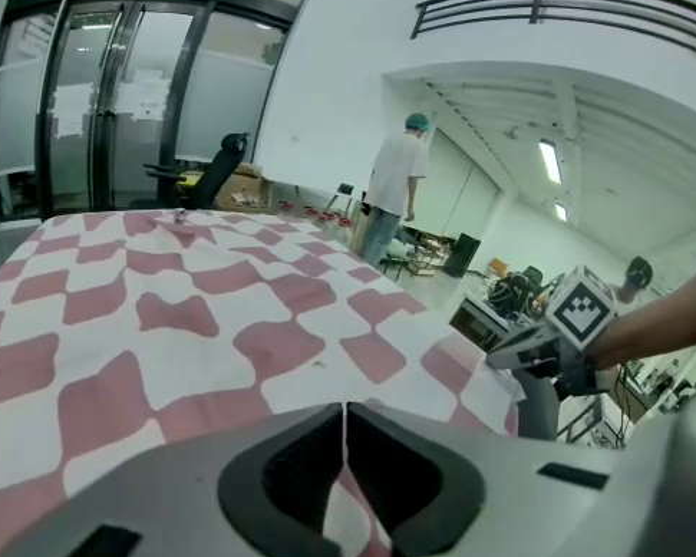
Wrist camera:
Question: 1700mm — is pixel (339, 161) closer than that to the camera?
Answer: Nope.

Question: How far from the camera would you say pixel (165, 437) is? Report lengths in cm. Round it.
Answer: Its depth is about 9cm.

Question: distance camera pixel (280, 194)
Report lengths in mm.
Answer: Somewhere near 2102mm.

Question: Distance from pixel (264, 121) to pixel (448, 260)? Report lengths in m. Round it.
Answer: ~4.62m

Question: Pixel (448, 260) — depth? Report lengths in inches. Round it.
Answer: Looks like 196in.

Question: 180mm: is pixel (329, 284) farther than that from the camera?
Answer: Yep.

